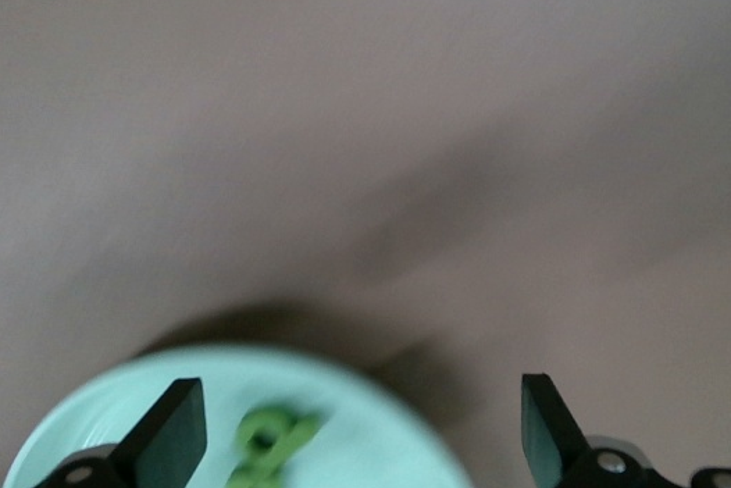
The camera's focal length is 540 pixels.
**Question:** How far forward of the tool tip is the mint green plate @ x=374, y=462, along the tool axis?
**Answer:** Looks like 0.056 m.

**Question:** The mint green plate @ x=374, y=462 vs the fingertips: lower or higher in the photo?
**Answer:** In the photo, the mint green plate @ x=374, y=462 appears lower than the fingertips.

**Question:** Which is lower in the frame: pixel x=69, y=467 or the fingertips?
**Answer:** Pixel x=69, y=467 is lower in the frame.

